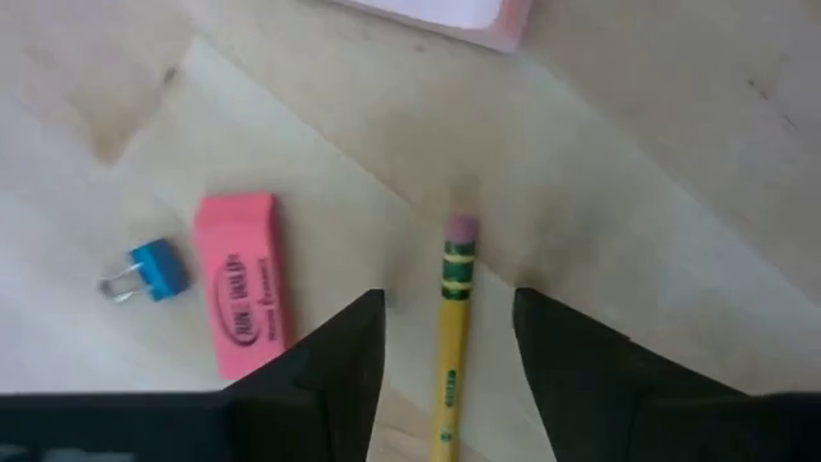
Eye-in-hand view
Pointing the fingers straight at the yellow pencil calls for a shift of 0.000 m left and 0.008 m down.
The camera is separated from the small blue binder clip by 0.110 m.
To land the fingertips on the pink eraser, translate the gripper 0.055 m left, 0.004 m up and 0.003 m back.
